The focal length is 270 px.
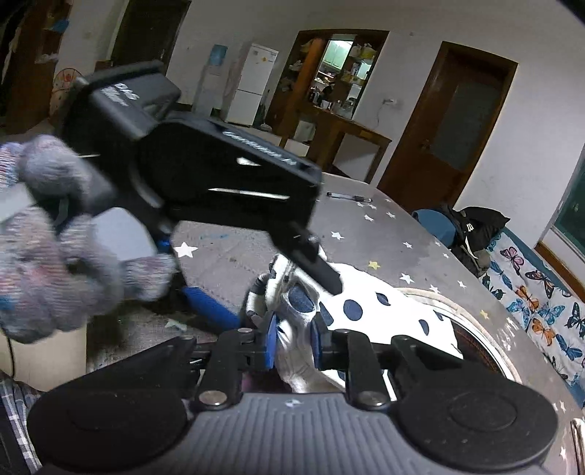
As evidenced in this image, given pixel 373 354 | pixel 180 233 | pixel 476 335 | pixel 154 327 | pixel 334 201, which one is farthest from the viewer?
pixel 334 201

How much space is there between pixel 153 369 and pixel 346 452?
55 mm

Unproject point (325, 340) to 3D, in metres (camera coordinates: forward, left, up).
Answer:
(0.100, -0.013, -0.034)

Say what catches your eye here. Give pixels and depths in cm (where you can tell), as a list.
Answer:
- black bag (472, 226): 145.8 cm
- pen (349, 197): 60.1 cm
- grey star-print table cover (413, 233): 58.7 cm
- grey knit glove (55, 237)
- butterfly-print sheet (529, 292)

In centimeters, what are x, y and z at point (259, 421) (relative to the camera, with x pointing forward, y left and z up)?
(4.8, 0.7, -3.4)

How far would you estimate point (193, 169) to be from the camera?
113 millimetres

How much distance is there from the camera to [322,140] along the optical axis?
2962 millimetres

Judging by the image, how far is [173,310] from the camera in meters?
0.21

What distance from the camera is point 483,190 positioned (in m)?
1.77

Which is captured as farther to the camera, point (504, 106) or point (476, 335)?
point (504, 106)

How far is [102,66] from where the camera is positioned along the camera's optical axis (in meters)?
2.49

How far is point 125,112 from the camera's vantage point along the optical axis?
10.0cm

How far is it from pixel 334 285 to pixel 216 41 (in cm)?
493.0

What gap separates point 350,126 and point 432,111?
89.5 cm

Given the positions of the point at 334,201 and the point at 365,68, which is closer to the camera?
the point at 334,201

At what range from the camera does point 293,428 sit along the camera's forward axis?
4.6 centimetres

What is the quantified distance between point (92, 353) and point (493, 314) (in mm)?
600

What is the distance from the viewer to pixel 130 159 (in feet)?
0.35
